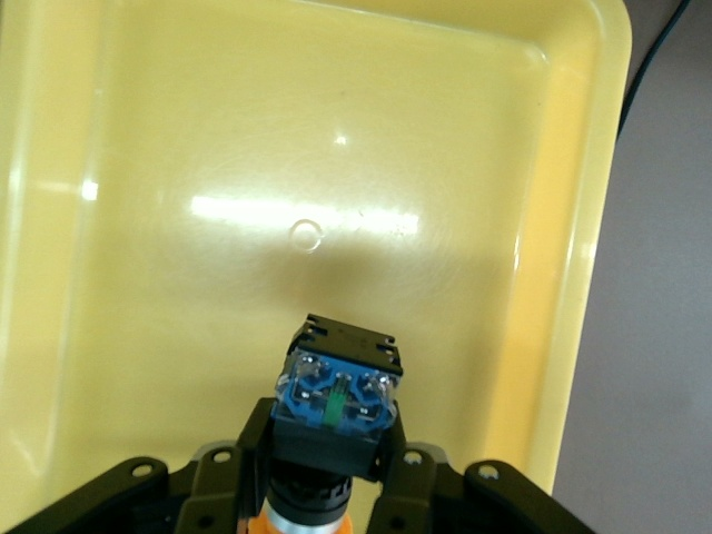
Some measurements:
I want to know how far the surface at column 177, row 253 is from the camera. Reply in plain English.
Approximately 212 millimetres.
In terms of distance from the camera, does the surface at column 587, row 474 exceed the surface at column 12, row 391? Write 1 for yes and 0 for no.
1
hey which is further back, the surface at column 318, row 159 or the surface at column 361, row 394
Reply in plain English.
The surface at column 318, row 159 sits farther back.
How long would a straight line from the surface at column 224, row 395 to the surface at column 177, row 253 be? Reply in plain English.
About 75 millimetres, straight-line.
